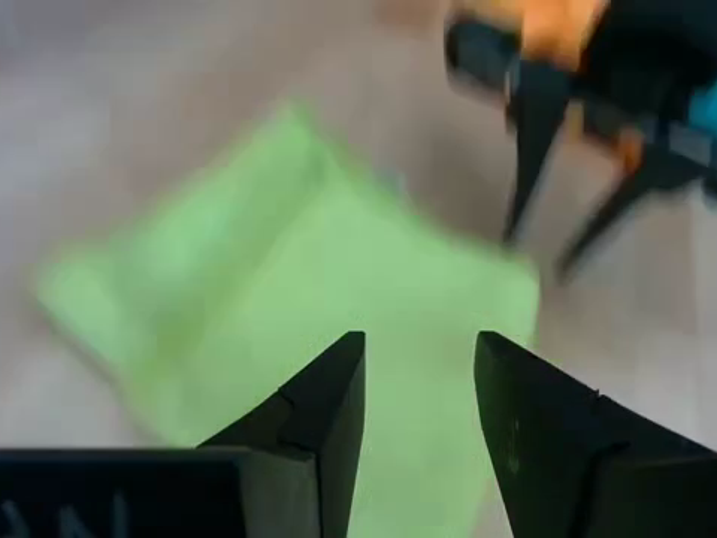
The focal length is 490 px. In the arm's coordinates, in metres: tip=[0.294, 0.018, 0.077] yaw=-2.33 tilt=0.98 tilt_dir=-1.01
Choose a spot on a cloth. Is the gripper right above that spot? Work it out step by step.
Cloth: pixel (417, 342)
Going straight down, the gripper lands at: (317, 451)
Error right in the image ≈ 0.043 m
Error up in the image ≈ 0.051 m
Image right, in the arm's axes = (cos(yaw), sin(yaw)) = (cos(-2.33), sin(-2.33)) = (-0.688, -0.725)
Image up, in the arm's axes = (-sin(yaw), cos(yaw)) = (0.725, -0.688)
Move = error right × image right + error up × image up = 0.043 × (-0.688, -0.725) + 0.051 × (0.725, -0.688) = (0.007, -0.066) m
Goal = tip + move = (0.294, 0.018) + (0.007, -0.066) = (0.301, -0.048) m
Distance to move = √(0.007² + (-0.066)²) = 0.066 m
Lined up (within 0.02 m)? 0.066 ≥ 0.02, so no
